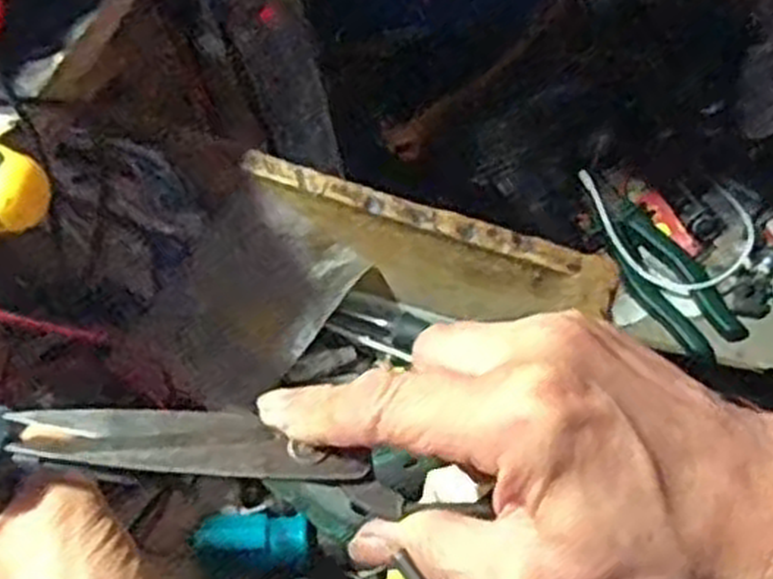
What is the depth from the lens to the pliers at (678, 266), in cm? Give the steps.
Edge pixels: (580, 172), (740, 341)
Actual size across the view: about 18.1 cm
Apparent size = sqrt((740 - 580)^2 + (341 - 172)^2) = 233 px
Focal length: about 930 px
Distance = focal length * actual size / apparent size = 930 * 18.1 / 233 = 72.2 cm
